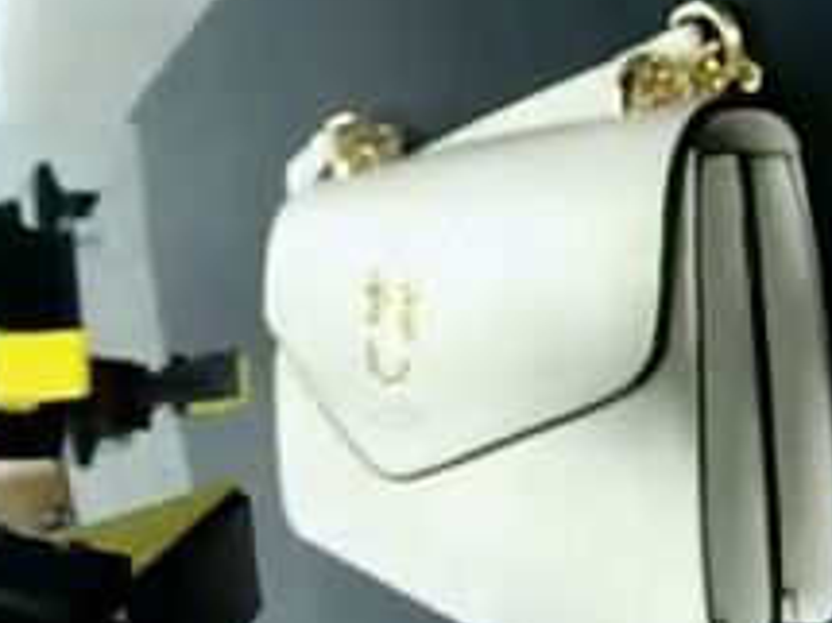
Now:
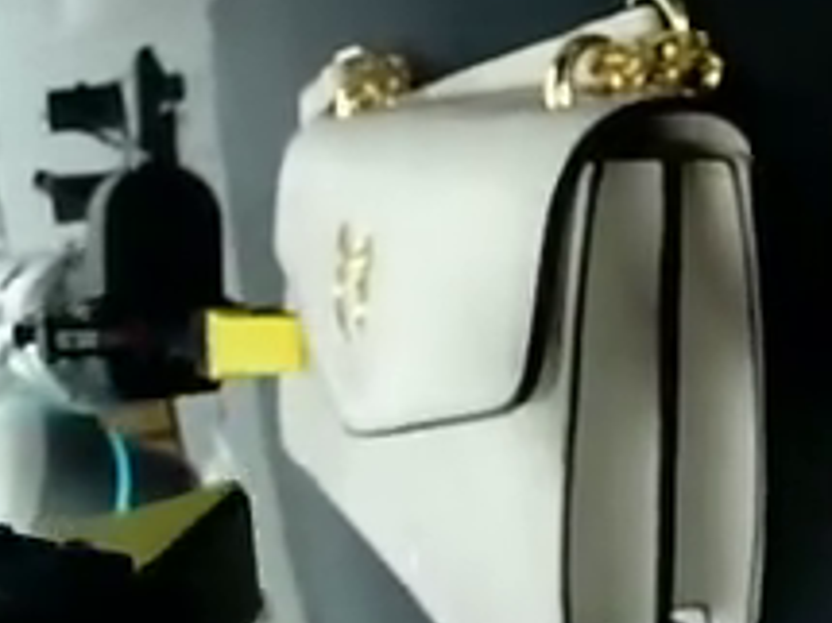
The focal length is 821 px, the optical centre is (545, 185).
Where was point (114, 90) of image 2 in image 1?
[12, 208]
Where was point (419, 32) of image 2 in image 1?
[403, 102]
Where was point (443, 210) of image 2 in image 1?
[513, 226]
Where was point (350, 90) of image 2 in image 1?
[345, 154]
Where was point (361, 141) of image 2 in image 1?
[387, 185]
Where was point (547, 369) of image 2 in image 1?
[671, 349]
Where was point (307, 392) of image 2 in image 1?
[320, 455]
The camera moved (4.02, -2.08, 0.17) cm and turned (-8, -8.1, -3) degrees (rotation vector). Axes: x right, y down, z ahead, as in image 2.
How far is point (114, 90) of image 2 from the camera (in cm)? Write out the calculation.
Same point in image 1: (12, 208)
Lens distortion: too large to triangulate
Depth by eye ~ 188.6 cm
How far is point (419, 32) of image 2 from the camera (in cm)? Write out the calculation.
Same point in image 1: (403, 102)
Lens distortion: small
With the camera's turn undone = (403, 102) rotated by (8, 8.1, 3) degrees = (526, -19)
Shift in x = 526 - 419 = 107 px
Pixels from centre = 526 - 545 = -19 px
Depth = (focal length * move right - pixels from centre * move ahead) / shift = (821 * 4.02 - (-19) * 0.17) / 107 = (3300.42 - (-3.23)) / 107 = 3303.65 / 107 = 30.9 cm
